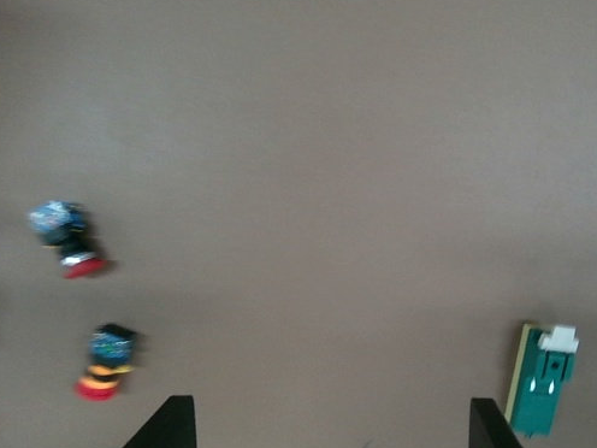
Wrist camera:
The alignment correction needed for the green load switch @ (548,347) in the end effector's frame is 20.6 centimeters to the right and 7.1 centimeters down.
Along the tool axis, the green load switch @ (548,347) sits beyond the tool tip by 32.0 centimeters.
